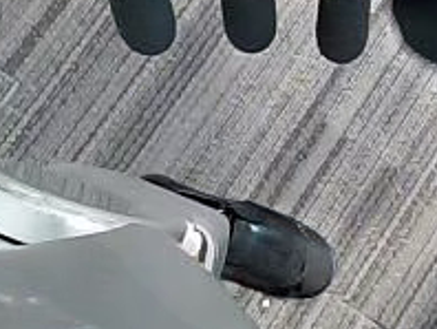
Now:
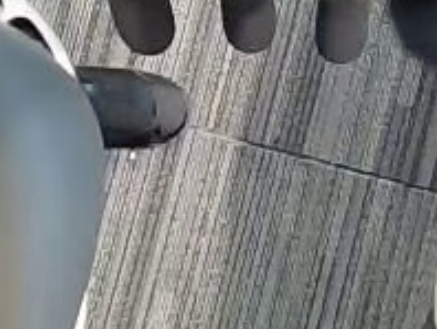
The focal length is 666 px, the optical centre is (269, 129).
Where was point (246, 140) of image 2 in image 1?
[376, 323]
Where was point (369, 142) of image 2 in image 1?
out of view
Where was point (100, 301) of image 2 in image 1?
out of view
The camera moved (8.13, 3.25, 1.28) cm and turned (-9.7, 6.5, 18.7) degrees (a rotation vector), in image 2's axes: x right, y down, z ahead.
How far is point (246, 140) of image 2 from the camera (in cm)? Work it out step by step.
Same point in image 1: (376, 323)
Lens distortion: small
Corrected for the turn = (376, 323) rotated by (9.7, -6.5, -18.7) degrees = (335, 175)
Parallax in x = 335 - 246 = 89 px
Pixels from centre = 335 - 269 = 66 px
Depth = (focal length * move right - pixels from centre * move ahead) / parallax = (666 * 8.13 - 66 * 1.28) / 89 = (5414.58 - 84.48) / 89 = 5330.1 / 89 = 59.9 cm
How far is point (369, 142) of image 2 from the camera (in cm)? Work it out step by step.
Same point in image 1: out of view, so can't triangulate
Depth ≈ 62.1 cm
